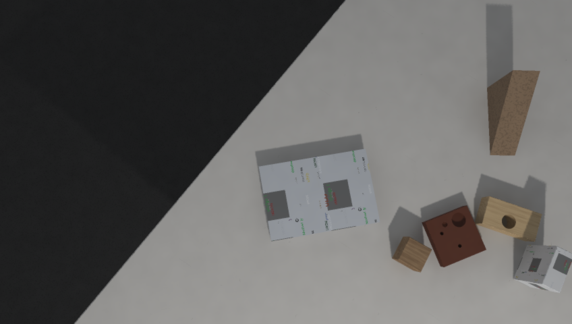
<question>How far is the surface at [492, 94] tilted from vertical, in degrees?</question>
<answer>0 deg</answer>
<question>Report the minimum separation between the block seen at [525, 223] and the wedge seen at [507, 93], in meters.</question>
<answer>0.083 metres</answer>
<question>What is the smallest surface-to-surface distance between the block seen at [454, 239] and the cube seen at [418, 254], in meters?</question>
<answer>0.014 metres</answer>
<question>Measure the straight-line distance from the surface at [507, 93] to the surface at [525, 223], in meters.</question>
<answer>0.233 metres</answer>
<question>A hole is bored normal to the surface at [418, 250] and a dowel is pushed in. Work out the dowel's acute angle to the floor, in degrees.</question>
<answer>90 deg</answer>
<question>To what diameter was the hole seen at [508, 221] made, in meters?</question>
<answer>0.026 metres</answer>
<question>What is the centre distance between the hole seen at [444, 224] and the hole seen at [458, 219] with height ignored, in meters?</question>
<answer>0.027 metres</answer>
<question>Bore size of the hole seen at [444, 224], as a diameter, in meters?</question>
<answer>0.010 metres</answer>
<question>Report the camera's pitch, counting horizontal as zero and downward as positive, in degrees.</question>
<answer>81 deg</answer>
